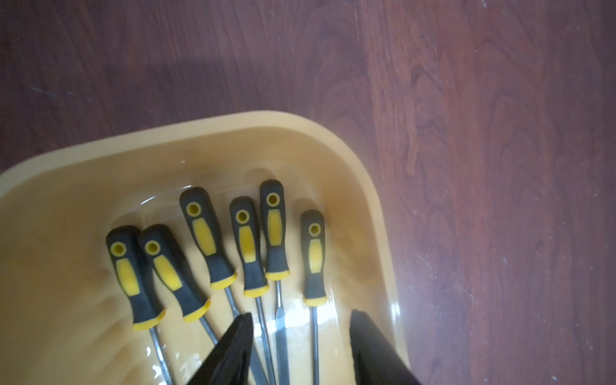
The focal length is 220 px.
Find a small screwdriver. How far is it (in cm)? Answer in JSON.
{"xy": [244, 225], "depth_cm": 13.6}
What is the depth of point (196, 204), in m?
0.132
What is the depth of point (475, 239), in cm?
18.0
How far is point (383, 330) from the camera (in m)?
0.126
